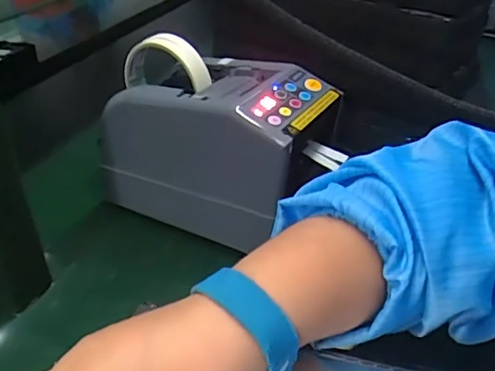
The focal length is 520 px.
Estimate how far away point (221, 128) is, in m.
0.406
